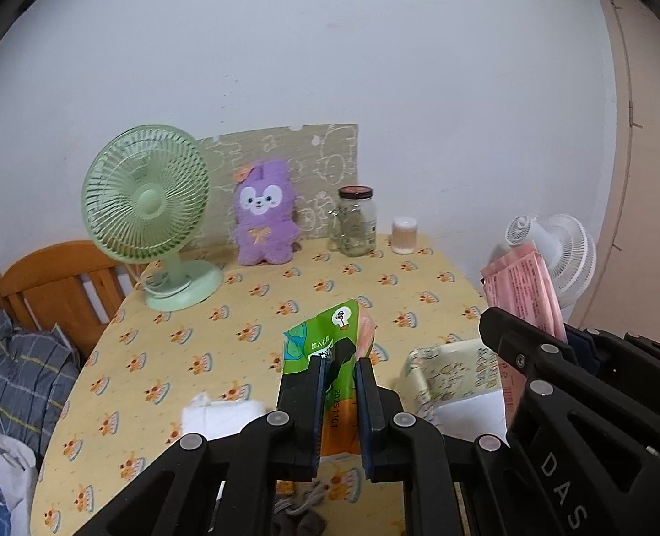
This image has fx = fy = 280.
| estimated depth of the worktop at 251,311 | 17.5 in |
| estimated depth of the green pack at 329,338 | 4.8 in |
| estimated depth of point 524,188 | 27.0 in |
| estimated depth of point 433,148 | 24.4 in |
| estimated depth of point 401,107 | 22.2 in |
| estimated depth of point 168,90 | 18.4 in |
